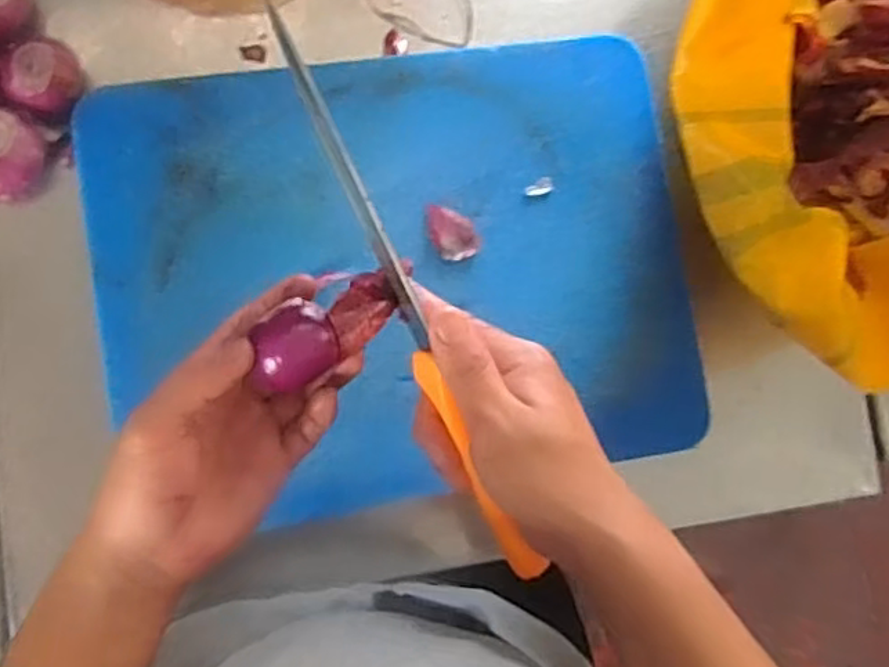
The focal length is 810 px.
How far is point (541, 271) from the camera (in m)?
0.53
